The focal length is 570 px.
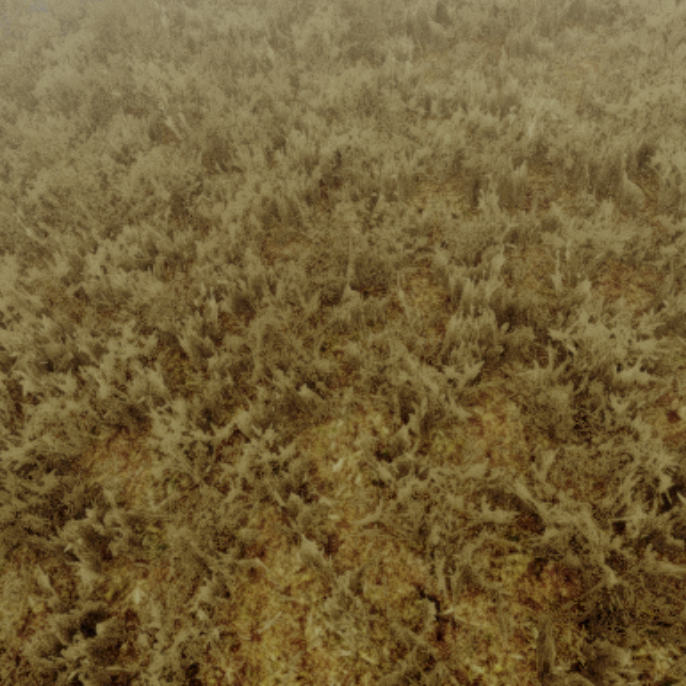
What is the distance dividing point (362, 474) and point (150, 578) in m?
1.18

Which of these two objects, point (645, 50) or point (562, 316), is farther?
point (645, 50)

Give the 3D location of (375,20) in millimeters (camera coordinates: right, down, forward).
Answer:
(287, -3027, 5135)

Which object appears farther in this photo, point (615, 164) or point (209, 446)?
point (615, 164)

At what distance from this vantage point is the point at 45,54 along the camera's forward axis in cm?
560

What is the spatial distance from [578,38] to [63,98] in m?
4.87

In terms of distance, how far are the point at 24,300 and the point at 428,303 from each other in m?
2.57

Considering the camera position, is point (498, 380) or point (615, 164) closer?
point (498, 380)

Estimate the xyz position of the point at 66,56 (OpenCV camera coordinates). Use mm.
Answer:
(-2902, -3008, 5482)

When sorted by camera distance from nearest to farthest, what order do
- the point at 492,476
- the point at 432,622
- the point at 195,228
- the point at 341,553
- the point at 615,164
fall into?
the point at 492,476 → the point at 432,622 → the point at 341,553 → the point at 615,164 → the point at 195,228

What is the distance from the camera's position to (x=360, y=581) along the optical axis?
2.80m

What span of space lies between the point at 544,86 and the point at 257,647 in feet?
13.4

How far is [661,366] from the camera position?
3.00m

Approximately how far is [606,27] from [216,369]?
15.7ft

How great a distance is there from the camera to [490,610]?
2.70 metres

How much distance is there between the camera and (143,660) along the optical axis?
8.70 feet

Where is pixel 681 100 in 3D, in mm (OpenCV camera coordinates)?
(2141, -1563, 3736)

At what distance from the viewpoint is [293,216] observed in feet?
13.4

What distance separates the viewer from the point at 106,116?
5.03 metres

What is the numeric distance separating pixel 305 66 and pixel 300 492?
4.14 meters

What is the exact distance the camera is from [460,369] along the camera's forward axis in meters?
2.92

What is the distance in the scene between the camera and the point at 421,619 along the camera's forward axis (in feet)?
8.86

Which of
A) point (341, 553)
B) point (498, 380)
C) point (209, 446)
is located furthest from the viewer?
point (498, 380)
